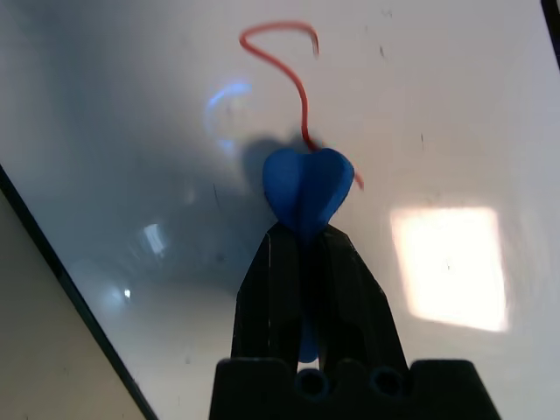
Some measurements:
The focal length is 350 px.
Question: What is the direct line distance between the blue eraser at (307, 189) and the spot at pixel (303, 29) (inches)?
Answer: 2.4

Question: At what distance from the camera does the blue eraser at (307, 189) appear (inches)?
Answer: 4.6

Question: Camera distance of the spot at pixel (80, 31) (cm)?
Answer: 12.2

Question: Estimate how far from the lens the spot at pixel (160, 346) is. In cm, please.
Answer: 14.5

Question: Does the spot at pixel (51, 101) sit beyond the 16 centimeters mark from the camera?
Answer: No

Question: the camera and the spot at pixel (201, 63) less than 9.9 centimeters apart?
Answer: No

